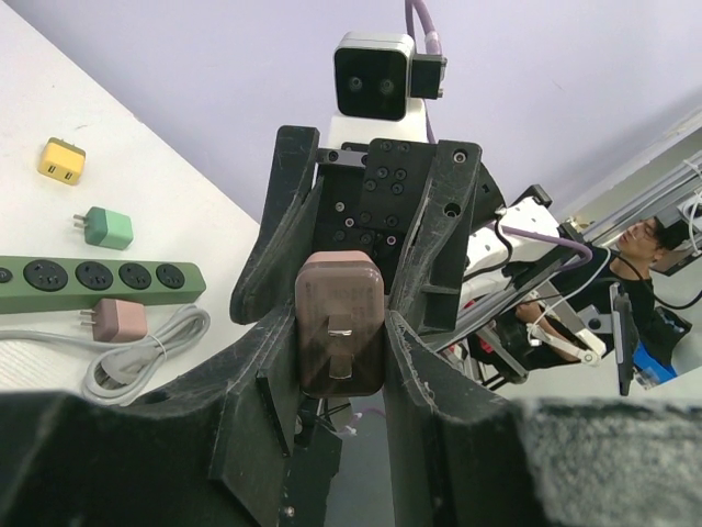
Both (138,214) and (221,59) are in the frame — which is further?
(221,59)

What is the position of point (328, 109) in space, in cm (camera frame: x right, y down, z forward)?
(-4.5, -26.3, 71.3)

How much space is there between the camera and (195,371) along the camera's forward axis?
0.09 meters

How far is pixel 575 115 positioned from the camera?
753mm

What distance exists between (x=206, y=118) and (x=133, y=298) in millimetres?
394

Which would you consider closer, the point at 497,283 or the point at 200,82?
the point at 497,283

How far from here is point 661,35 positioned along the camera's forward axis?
27.03 inches

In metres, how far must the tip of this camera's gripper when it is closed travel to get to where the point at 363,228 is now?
0.10

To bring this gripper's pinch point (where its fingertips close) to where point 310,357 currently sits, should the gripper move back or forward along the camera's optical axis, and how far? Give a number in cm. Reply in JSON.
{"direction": "back", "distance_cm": 5.3}

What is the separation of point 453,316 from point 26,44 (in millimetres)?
760

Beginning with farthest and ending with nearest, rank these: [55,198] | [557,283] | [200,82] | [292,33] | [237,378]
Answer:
[557,283] > [200,82] > [292,33] > [55,198] > [237,378]

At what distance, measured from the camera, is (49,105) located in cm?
58.3

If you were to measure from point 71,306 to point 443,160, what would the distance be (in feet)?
1.32

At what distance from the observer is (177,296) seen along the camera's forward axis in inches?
20.63

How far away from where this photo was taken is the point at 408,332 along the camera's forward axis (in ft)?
0.38

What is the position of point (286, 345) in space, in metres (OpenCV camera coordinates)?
(-0.017, 0.019, 0.105)

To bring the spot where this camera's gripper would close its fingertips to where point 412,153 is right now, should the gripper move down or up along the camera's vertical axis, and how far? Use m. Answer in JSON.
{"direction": "up", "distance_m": 0.078}

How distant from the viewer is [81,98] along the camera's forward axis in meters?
0.64

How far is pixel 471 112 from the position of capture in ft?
2.47

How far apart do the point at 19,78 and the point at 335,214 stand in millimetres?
598

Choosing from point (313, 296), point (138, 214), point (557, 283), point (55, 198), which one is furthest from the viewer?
point (557, 283)

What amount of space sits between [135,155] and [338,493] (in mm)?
567

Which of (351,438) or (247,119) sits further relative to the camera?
(247,119)

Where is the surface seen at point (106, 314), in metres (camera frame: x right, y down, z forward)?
(-0.252, 0.048, 0.430)

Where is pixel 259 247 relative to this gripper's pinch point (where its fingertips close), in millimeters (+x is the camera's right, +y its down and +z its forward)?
(-37, -25, 35)

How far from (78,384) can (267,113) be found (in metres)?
0.51

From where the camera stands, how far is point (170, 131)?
75.3 centimetres
